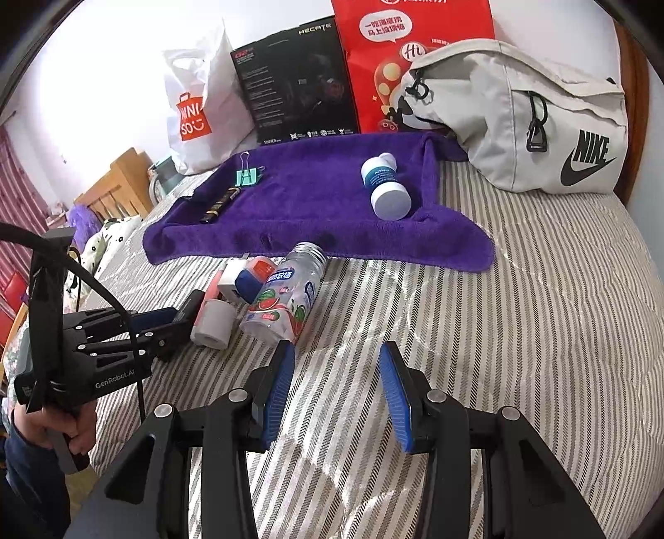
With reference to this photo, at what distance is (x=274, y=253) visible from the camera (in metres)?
0.238

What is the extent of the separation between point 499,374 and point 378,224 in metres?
0.135

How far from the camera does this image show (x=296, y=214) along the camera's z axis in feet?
0.889

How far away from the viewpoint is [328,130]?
0.399m

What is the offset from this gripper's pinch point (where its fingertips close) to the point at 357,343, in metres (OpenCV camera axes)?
(0.013, 0.005, 0.040)

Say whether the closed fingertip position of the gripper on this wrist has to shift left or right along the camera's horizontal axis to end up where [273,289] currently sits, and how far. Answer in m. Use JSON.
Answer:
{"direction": "left", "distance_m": 0.043}

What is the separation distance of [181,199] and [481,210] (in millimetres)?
385

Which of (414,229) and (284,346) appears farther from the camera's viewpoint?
(414,229)

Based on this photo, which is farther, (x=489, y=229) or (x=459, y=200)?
(x=459, y=200)

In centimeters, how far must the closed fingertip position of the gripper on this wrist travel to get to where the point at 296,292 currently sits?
5.2

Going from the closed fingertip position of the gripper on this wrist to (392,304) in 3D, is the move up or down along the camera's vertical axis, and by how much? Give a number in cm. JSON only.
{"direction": "up", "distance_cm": 2.0}

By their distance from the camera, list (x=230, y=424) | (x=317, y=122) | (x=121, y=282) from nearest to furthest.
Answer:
(x=230, y=424)
(x=121, y=282)
(x=317, y=122)

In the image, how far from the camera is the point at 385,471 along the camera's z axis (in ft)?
0.366

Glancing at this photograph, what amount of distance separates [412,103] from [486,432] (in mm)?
355

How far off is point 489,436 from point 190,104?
22.63 inches

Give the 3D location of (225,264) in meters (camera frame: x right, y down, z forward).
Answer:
(-0.111, -0.017, 0.236)

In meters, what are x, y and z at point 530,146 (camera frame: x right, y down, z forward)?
(0.198, -0.139, 0.177)

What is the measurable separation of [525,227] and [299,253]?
0.219 m

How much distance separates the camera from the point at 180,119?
0.370 meters

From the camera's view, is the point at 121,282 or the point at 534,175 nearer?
the point at 534,175

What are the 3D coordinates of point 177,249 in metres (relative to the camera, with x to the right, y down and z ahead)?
(-0.209, -0.042, 0.285)

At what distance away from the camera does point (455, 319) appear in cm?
16.3

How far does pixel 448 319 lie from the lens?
0.165m

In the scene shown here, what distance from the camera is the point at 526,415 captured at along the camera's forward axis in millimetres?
108

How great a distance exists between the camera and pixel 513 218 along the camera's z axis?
21.2 cm

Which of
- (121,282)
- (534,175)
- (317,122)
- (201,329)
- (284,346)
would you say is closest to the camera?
(284,346)

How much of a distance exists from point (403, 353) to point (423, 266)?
75 mm
